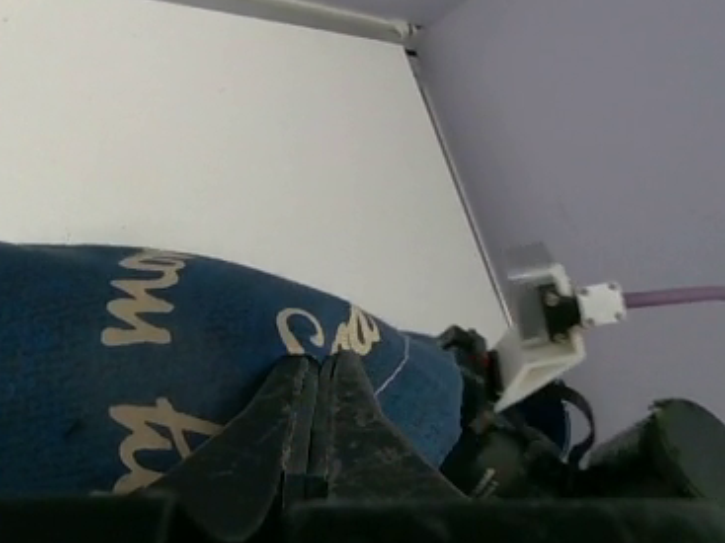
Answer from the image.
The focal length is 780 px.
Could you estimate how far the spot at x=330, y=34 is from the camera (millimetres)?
It's roughly 744 mm from the lens.
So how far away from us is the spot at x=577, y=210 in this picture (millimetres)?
It's roughly 793 mm from the lens.
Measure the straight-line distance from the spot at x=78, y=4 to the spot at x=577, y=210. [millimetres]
Somewhere around 508 mm.
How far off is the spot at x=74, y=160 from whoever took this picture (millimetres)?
Close to 487 mm.
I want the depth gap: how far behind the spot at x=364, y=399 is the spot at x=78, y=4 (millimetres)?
Looks like 422 mm.
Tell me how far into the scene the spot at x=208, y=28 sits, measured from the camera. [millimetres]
Around 623 mm.
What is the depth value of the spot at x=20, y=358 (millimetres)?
Its depth is about 134 mm.
